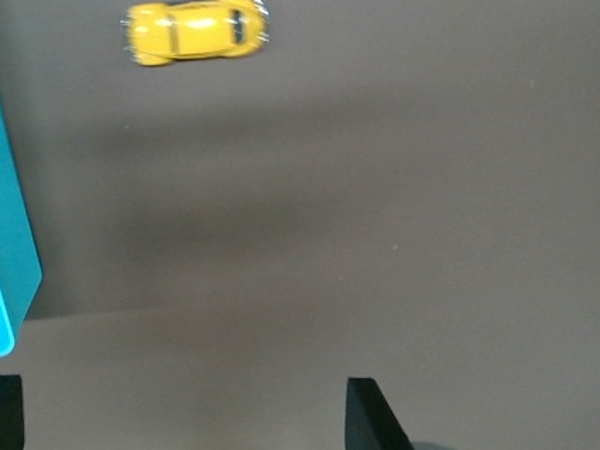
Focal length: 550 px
how far do the fingers have to go forward to get to the small yellow car at pixel (168, 33)
Use mm. Format: JSON
=> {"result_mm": 262}
Does the end effector need a leftward or rightward shift to align with the small yellow car at pixel (168, 33)? Format: JSON
=> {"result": "left"}
how far is the small yellow car at pixel (168, 33) off the gripper line vertically in the hand cam
Use mm. Format: JSON Positive means up.
=> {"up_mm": 151}
